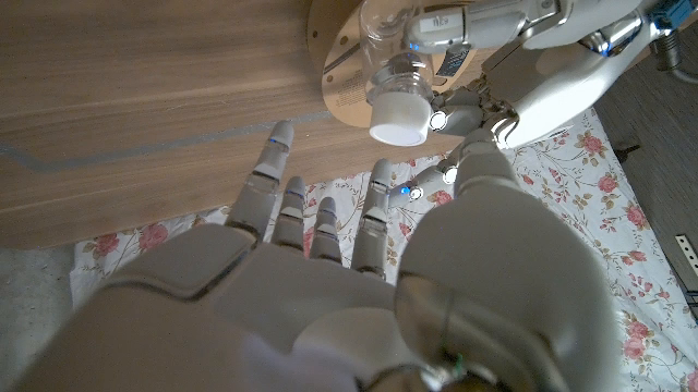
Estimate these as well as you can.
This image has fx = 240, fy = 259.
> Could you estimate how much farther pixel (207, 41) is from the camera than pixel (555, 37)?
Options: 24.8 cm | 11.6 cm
11.6 cm
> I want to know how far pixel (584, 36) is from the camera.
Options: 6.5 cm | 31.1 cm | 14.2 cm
14.2 cm
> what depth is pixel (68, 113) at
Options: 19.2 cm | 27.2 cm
27.2 cm
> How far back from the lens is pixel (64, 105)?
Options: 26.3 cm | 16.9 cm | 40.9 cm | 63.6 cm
26.3 cm
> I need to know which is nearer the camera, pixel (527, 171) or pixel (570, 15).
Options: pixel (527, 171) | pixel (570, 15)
pixel (570, 15)
